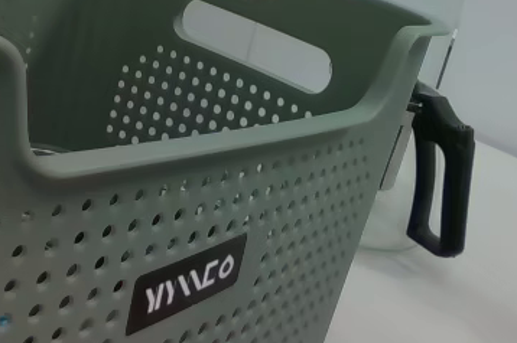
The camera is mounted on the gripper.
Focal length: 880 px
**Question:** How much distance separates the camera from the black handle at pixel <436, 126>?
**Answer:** 60.0 cm, roughly.

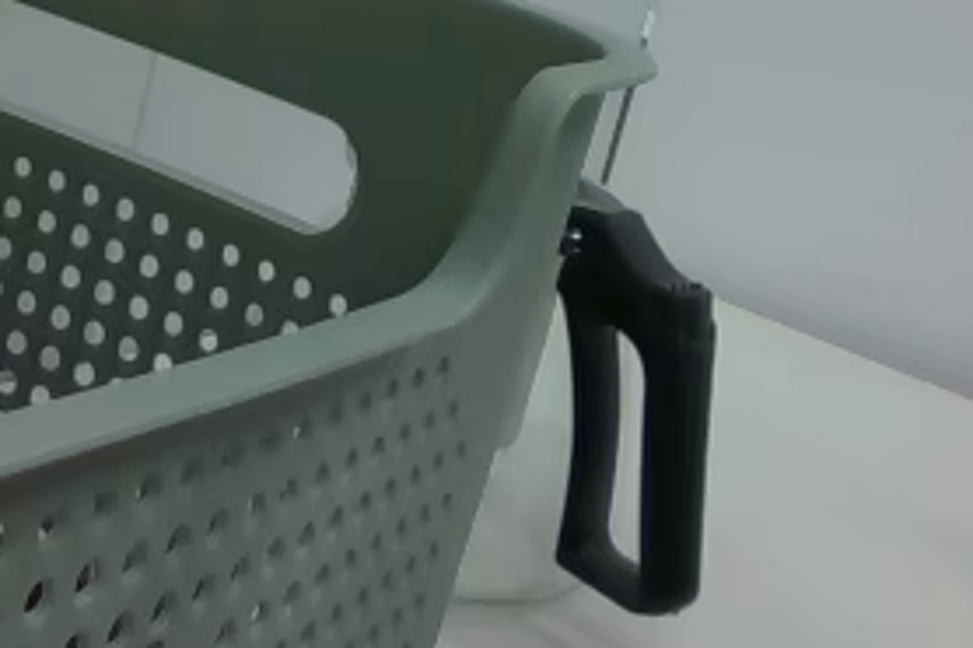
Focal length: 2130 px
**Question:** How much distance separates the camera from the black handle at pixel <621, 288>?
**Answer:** 58.3 cm, roughly.

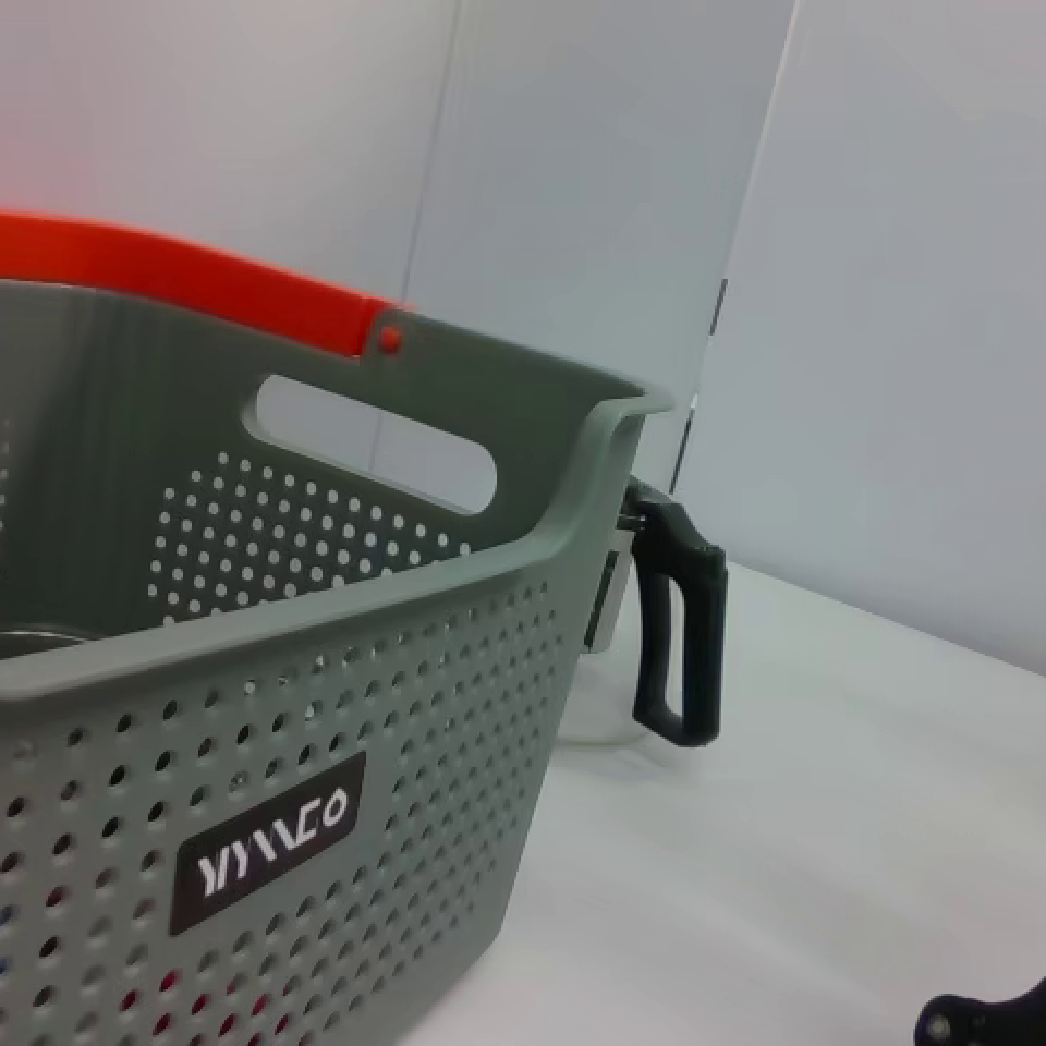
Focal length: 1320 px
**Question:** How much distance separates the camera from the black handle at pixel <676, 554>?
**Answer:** 58.6 cm, roughly.

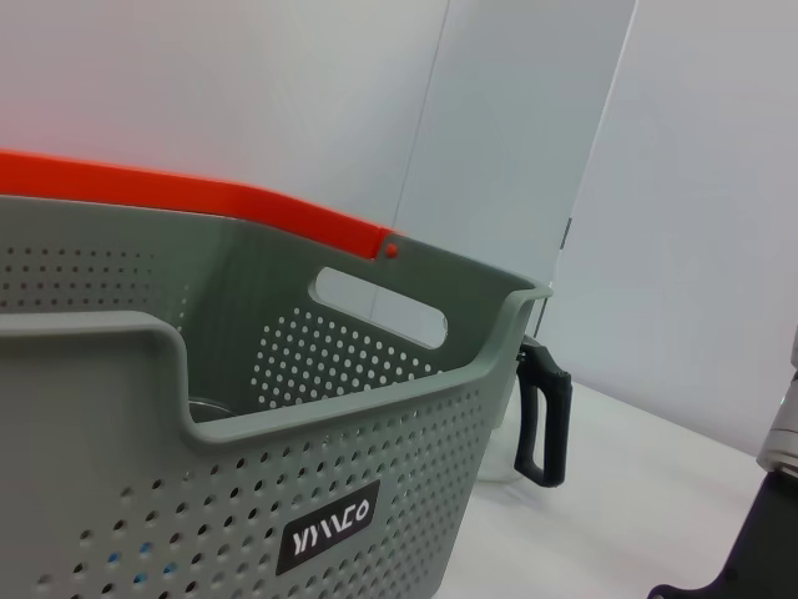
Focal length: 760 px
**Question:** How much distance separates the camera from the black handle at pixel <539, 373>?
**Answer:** 59.3 cm, roughly.

